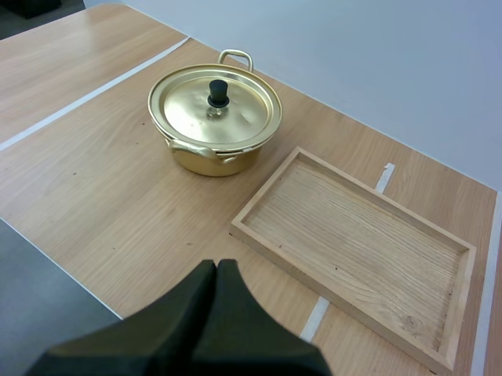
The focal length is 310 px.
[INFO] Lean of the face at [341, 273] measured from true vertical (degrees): 90 degrees
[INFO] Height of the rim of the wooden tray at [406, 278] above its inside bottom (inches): 0.6 inches
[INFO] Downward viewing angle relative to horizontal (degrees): 53 degrees
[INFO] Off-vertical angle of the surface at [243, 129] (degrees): 84 degrees
